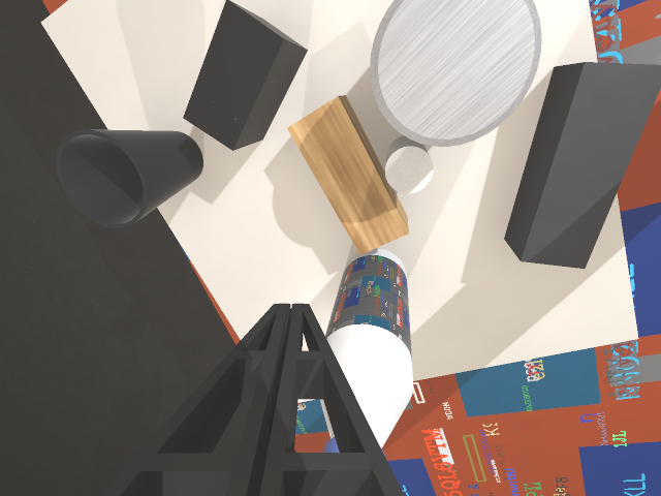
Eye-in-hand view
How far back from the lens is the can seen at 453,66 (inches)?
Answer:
roughly 6.0 in
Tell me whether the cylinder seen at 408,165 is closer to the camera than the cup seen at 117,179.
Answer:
yes
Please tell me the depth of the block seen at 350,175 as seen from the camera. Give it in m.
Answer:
roughly 0.249 m
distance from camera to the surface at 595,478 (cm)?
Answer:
roughly 38.6 cm
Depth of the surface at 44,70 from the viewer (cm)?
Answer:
roughly 115.9 cm
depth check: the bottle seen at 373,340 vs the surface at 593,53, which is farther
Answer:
the surface at 593,53
